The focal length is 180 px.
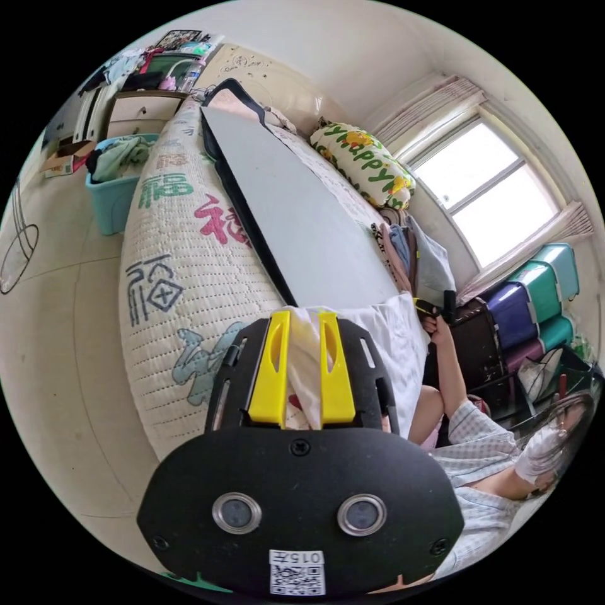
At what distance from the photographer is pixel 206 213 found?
20.7cm

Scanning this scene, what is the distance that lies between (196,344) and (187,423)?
0.227ft

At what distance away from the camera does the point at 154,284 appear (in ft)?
0.453

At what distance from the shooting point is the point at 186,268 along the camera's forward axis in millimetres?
161

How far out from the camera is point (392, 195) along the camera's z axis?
1.192m

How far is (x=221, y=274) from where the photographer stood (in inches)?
7.22

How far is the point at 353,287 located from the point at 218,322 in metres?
0.257

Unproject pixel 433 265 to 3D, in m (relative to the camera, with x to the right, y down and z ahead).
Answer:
(0.503, -0.167, 0.576)

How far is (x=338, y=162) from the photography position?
123.4cm

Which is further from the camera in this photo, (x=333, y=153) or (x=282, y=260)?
(x=333, y=153)

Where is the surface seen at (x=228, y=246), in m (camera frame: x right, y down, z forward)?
(-0.100, -0.079, 0.208)

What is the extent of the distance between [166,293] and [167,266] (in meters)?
0.034

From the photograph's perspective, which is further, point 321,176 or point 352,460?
point 321,176

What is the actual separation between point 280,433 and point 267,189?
0.406 metres

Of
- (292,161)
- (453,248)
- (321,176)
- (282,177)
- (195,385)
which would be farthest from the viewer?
(453,248)

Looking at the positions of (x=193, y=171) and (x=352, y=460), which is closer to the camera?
(x=352, y=460)

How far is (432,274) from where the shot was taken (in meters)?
0.577

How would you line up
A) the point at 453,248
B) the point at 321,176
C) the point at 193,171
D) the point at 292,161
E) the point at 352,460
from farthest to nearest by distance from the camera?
1. the point at 453,248
2. the point at 321,176
3. the point at 292,161
4. the point at 193,171
5. the point at 352,460

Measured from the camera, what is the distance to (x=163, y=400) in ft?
0.348

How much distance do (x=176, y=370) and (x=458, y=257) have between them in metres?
2.048

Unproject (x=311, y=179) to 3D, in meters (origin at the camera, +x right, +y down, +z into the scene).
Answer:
(0.020, -0.475, 0.550)

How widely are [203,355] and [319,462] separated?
13.4cm

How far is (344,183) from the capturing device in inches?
40.72
